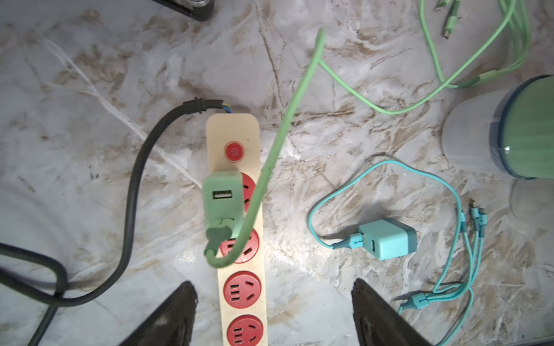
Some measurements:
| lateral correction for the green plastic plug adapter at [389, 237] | Right |
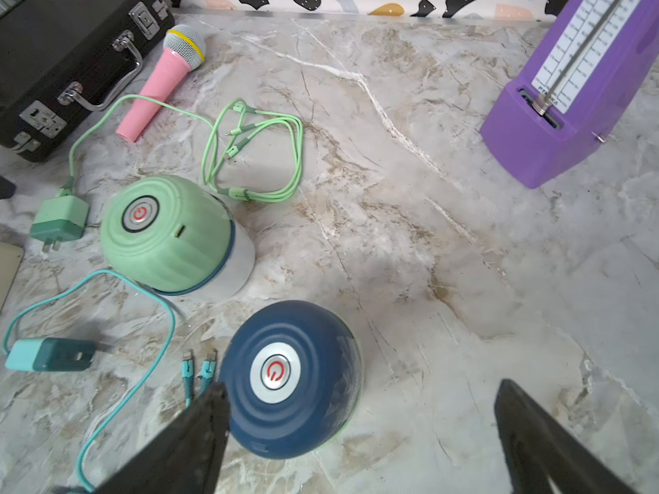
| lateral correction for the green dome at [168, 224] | Left |
